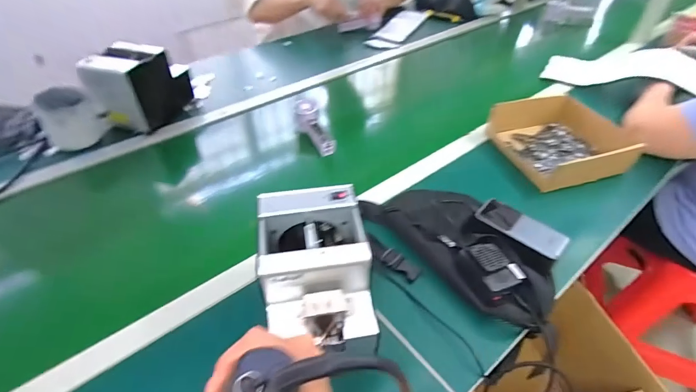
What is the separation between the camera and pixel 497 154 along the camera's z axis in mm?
785

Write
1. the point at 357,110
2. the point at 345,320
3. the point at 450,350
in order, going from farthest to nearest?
the point at 357,110, the point at 450,350, the point at 345,320

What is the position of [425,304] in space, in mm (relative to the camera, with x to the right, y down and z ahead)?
(113, 159, 534)

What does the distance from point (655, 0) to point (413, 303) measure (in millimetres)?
1472

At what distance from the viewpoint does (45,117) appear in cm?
74.8

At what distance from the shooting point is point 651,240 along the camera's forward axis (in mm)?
957

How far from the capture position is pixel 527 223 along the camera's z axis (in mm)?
583

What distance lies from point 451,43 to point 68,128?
2.28 meters

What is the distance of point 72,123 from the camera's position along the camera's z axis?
0.79 meters

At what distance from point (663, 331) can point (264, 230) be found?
5.470ft

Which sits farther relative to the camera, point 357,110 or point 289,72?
point 357,110

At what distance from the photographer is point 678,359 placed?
1.16 meters

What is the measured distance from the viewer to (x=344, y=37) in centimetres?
135.0

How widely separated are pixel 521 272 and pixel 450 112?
7.523ft

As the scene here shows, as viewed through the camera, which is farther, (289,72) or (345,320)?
(289,72)

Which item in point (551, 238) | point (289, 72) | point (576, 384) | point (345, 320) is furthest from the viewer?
point (289, 72)

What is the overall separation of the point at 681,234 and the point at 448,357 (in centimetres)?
79.8

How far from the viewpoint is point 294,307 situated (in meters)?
0.44

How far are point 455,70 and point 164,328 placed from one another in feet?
8.09

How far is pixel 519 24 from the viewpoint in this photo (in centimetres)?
208.1

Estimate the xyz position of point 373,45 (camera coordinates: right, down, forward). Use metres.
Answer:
(0.087, -0.512, 1.251)

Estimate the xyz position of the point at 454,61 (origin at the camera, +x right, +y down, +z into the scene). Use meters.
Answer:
(0.726, -0.913, 2.493)

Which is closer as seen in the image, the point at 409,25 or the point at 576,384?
the point at 576,384
